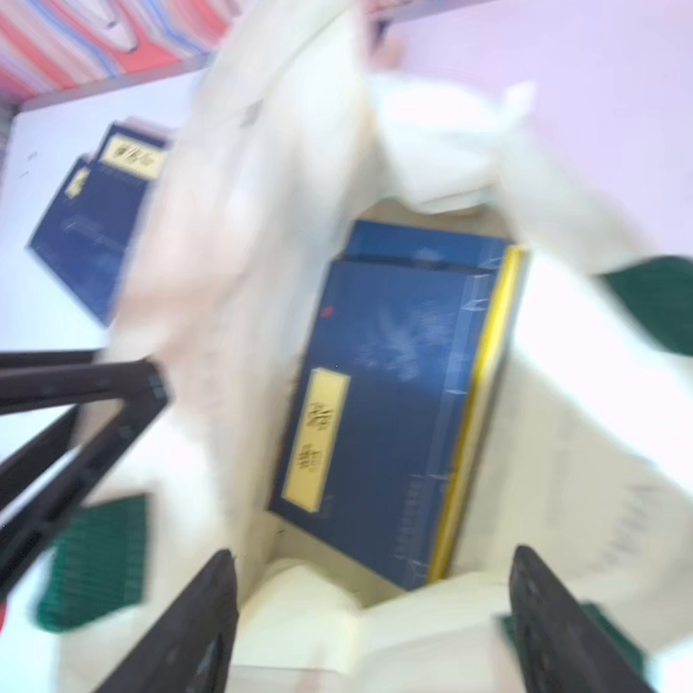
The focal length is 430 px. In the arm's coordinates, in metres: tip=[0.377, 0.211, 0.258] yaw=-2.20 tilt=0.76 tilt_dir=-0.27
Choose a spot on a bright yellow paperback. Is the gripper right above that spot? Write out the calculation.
Bright yellow paperback: pixel (487, 395)
Where the gripper would land: (481, 485)
Error right in the image ~ 0.008 m
Error up in the image ~ 0.053 m
Image right, in the arm's axes = (cos(yaw), sin(yaw)) = (cos(-2.20), sin(-2.20)) = (-0.589, -0.808)
Image up, in the arm's axes = (-sin(yaw), cos(yaw)) = (0.808, -0.589)
Move = error right * image right + error up * image up = 0.008 * (-0.589, -0.808) + 0.053 * (0.808, -0.589) = (0.038, -0.038) m
Target = tip + move = (0.377, 0.211) + (0.038, -0.038) = (0.415, 0.173) m
Length of the move = sqrt(0.038**2 + (-0.038)**2) = 0.054 m
Lined up (within 0.02 m)? 0.054 >= 0.02, so no
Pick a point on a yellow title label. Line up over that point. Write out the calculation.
Yellow title label: pixel (315, 441)
Where the gripper would land: (481, 485)
Error right in the image ~ -0.112 m
Error up in the image ~ 0.026 m
Image right, in the arm's axes = (cos(yaw), sin(yaw)) = (cos(-2.20), sin(-2.20)) = (-0.589, -0.808)
Image up, in the arm's axes = (-sin(yaw), cos(yaw)) = (0.808, -0.589)
Move = error right * image right + error up * image up = -0.112 * (-0.589, -0.808) + 0.026 * (0.808, -0.589) = (0.087, 0.075) m
Target = tip + move = (0.377, 0.211) + (0.087, 0.075) = (0.464, 0.286) m
Length of the move = sqrt(0.087**2 + 0.075**2) = 0.115 m
Lined up before moving (within 0.02 m)? 0.115 >= 0.02, so no
